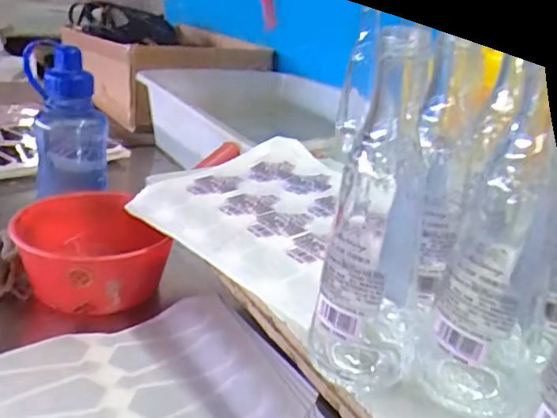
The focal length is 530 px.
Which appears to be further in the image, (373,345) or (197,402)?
(197,402)

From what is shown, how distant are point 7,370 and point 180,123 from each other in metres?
0.642

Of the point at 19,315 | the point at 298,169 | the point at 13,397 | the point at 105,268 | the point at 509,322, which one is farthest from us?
the point at 298,169

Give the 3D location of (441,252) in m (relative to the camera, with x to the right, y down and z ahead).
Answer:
(0.110, 0.029, 0.358)

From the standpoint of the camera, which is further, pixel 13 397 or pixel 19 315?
pixel 19 315

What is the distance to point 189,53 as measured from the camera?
1.427 meters

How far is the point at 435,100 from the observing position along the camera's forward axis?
331mm

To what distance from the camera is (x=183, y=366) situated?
1.667 ft

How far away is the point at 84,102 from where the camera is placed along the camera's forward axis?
2.174 ft

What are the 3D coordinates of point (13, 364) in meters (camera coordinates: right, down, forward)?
(-0.243, 0.143, 0.488)

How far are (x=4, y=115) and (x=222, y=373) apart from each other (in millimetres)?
1072

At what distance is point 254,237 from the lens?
0.524m

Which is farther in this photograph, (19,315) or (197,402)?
(19,315)

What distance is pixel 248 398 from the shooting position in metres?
0.468

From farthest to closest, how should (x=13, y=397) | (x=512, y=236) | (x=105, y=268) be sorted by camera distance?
(x=105, y=268) > (x=13, y=397) > (x=512, y=236)

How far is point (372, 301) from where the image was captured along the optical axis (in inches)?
12.00

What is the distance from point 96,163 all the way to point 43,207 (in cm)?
23.4

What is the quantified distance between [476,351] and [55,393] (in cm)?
35.3

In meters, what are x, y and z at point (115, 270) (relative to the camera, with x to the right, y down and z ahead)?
(-0.165, 0.063, 0.538)

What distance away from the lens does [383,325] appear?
1.146ft

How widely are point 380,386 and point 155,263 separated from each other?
0.296 meters

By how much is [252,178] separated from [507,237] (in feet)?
1.305

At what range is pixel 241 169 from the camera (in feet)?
2.335
